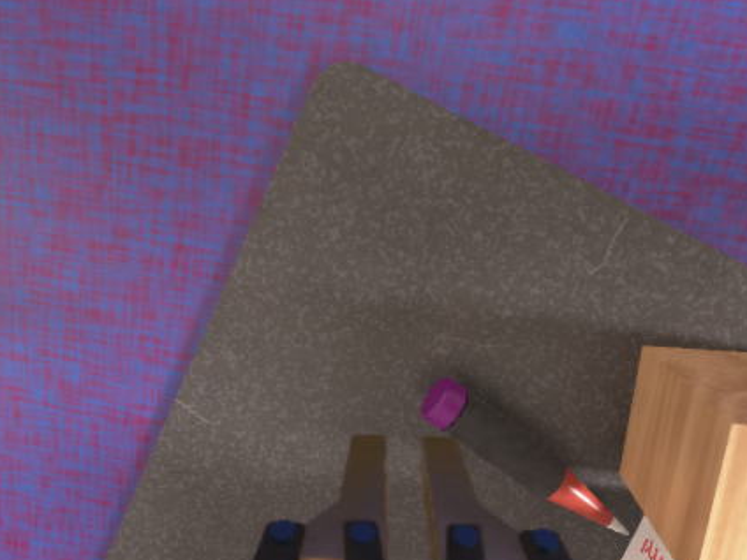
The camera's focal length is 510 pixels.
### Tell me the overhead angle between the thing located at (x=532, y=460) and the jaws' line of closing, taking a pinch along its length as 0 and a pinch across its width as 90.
about 34 deg

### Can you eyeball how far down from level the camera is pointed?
about 75 deg

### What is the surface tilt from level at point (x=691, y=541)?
about 90 deg

